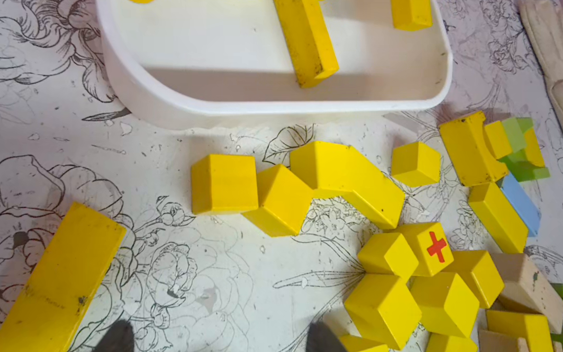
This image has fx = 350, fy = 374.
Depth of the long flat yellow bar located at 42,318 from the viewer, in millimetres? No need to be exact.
approx. 146 millimetres
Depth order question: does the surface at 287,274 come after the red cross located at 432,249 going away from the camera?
no
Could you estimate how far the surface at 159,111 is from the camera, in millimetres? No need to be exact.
approx. 163 millimetres
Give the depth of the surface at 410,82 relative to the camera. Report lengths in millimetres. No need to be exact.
approx. 289 millimetres
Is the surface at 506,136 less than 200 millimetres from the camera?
no
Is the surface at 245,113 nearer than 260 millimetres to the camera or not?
yes
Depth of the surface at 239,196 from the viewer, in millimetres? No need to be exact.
approx. 197 millimetres
